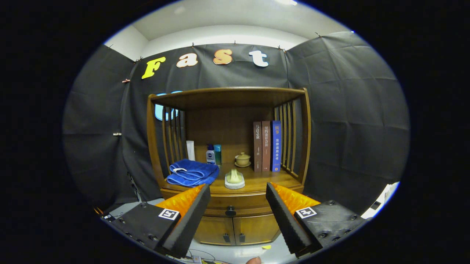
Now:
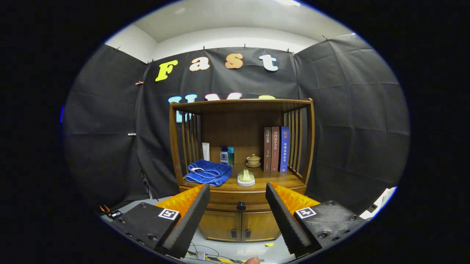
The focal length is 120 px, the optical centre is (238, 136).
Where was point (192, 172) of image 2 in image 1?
[174, 174]
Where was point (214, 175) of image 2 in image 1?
[199, 176]
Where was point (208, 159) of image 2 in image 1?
[192, 158]
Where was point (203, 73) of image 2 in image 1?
[190, 69]
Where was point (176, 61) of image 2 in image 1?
[164, 58]
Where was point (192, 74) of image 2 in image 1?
[179, 71]
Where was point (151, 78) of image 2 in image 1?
[138, 76]
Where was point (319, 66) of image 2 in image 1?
[311, 62]
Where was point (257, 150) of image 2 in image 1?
[246, 148]
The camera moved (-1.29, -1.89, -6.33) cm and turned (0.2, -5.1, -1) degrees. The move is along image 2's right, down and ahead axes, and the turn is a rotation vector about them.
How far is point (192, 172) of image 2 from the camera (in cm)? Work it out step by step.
In image 1: (174, 174)
Lens distortion: too large to triangulate
Depth by eye ≈ 50.3 cm
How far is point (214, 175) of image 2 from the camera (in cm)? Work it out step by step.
In image 1: (199, 176)
Lens distortion: too large to triangulate
Depth by eye ≈ 49.1 cm
